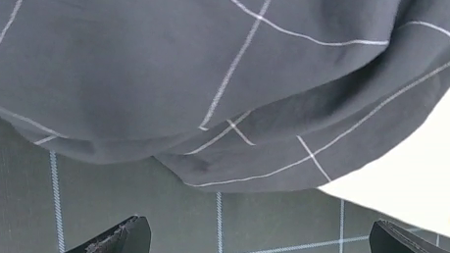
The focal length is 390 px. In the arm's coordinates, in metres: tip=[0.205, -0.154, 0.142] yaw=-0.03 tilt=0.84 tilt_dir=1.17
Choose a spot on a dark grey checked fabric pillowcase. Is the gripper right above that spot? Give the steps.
Dark grey checked fabric pillowcase: at (262, 68)
Going straight down, the gripper lands at: (191, 189)
Error right in the picture ≈ 0.014 m
Error up in the picture ≈ 0.067 m
Picture right, in the arm's axes = (cos(yaw), sin(yaw)) = (cos(-0.03), sin(-0.03)) = (1.000, -0.030)
Picture up, in the arm's axes = (-sin(yaw), cos(yaw)) = (0.030, 1.000)
Move = error right × picture right + error up × picture up = 0.014 × (1.000, -0.030) + 0.067 × (0.030, 1.000) = (0.016, 0.067) m
Target = tip + move = (0.205, -0.154) + (0.016, 0.067) = (0.221, -0.087) m
Length of the move = √(0.016² + 0.067²) = 0.069 m
Lined up (within 0.02 m)? 0.069 ≥ 0.02, so no
